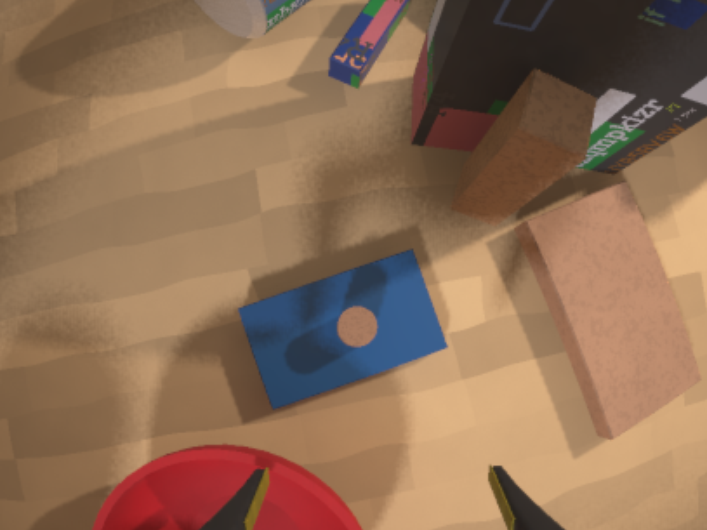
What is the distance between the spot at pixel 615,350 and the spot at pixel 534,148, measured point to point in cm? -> 11
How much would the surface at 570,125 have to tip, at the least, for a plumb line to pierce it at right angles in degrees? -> 0
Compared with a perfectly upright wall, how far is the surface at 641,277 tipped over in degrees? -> 90
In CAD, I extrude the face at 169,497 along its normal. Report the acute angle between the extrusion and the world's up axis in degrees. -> 45
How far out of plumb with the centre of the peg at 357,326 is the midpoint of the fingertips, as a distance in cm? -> 5
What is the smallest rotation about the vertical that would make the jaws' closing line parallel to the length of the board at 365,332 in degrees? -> 19
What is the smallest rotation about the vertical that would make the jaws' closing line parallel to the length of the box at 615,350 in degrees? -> 67
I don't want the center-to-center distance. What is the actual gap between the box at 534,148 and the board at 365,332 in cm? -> 3
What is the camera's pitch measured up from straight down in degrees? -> 10
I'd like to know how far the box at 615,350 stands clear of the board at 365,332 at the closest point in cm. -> 5
